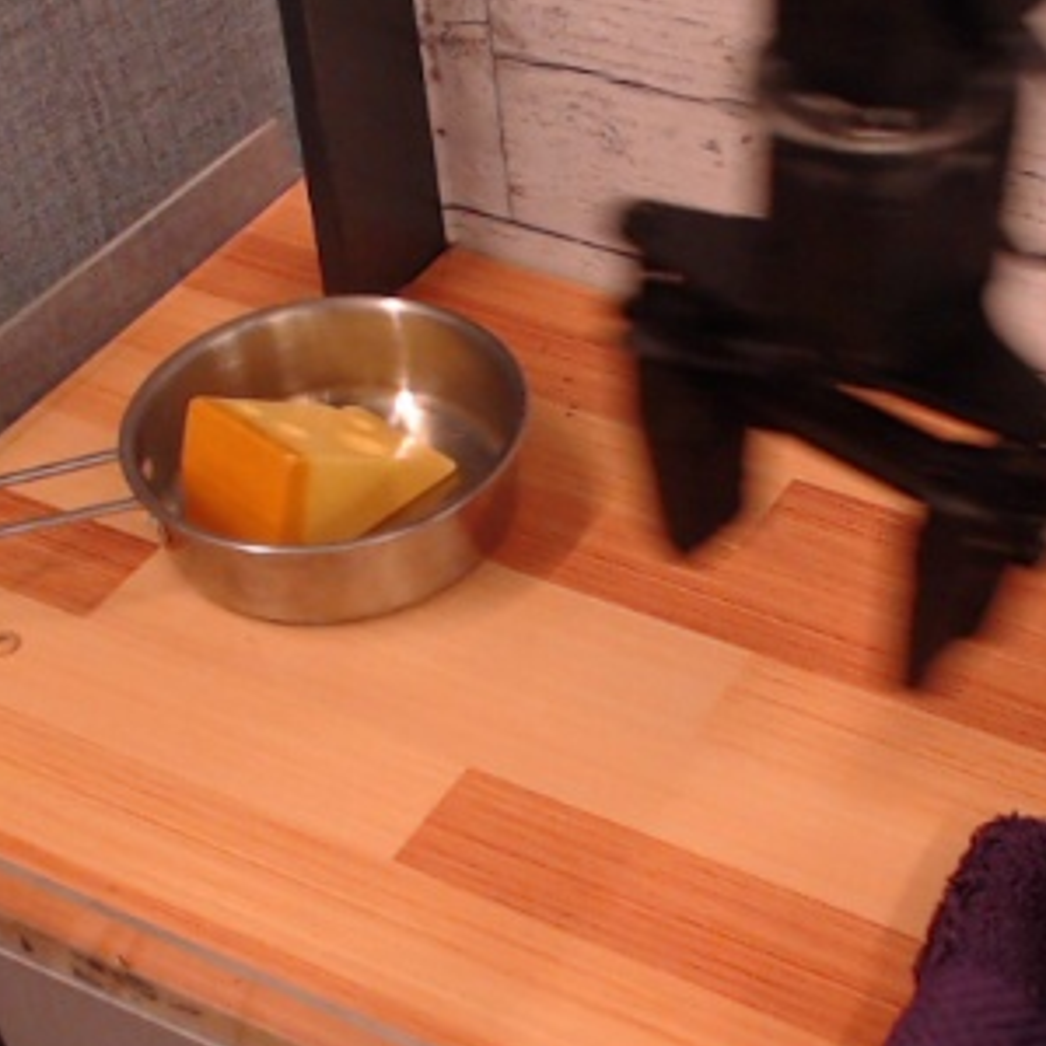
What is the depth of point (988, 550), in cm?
37.6
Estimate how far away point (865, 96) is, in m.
0.34
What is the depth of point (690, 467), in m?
0.42
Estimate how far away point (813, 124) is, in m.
0.34
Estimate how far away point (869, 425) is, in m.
0.39
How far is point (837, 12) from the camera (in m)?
0.33
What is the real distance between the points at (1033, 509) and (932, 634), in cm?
3.3
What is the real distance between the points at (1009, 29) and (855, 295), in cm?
5.2
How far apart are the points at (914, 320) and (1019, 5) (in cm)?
5.9
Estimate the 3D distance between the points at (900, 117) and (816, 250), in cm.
3.3
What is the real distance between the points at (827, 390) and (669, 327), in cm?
3.3
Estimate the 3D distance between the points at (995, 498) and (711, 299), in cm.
7.3
